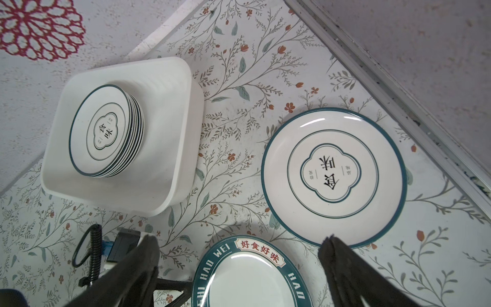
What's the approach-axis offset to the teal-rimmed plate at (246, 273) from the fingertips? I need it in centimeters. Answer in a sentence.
The gripper's remaining advance to be level with the teal-rimmed plate at (246, 273) is 9.6 cm.
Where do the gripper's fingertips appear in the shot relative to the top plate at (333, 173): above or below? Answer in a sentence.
The gripper's fingertips appear below the top plate at (333, 173) in the shot.
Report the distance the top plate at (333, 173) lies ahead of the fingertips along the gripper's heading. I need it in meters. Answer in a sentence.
Counting only the direction the gripper points, the top plate at (333, 173) is ahead of the jaw tips by 0.148 m.
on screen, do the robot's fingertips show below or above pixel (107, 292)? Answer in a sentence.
The robot's fingertips appear above pixel (107, 292) in the 2D image.
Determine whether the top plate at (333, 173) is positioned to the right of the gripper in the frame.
yes
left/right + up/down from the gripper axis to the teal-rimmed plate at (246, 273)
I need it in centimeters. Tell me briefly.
It's 0.3 cm right and 19.0 cm down.
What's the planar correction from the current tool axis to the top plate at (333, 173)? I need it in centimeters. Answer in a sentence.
It's 12.9 cm right and 5.1 cm down in the gripper's frame.
